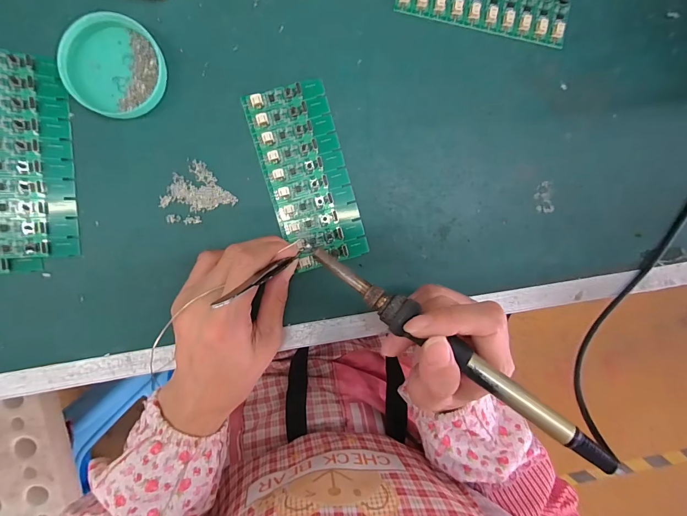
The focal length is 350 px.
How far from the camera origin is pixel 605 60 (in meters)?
0.284

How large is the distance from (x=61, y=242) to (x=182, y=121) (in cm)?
12.6

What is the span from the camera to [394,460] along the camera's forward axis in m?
0.300

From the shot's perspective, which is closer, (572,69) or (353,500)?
(353,500)

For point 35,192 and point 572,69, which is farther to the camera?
point 572,69

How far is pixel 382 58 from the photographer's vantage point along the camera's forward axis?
0.886 feet

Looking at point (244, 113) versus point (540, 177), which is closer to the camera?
point (244, 113)

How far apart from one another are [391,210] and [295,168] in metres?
0.083

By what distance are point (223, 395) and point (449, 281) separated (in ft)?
0.625

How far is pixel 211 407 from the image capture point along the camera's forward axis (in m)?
0.232

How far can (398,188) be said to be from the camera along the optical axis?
28.2 centimetres

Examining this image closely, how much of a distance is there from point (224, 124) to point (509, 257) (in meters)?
0.255

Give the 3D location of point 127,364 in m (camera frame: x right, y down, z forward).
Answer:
(-0.168, 0.082, 0.269)

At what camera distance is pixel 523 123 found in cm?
28.4

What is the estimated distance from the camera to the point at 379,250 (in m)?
0.284

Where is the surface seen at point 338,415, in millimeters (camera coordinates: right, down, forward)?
(-5, 173, 381)

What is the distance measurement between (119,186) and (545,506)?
17.01 inches

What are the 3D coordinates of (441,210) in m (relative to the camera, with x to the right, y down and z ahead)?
(0.081, -0.039, 0.288)

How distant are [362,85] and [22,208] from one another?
26.1 centimetres

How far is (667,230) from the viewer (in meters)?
0.302

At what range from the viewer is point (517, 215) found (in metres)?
0.292
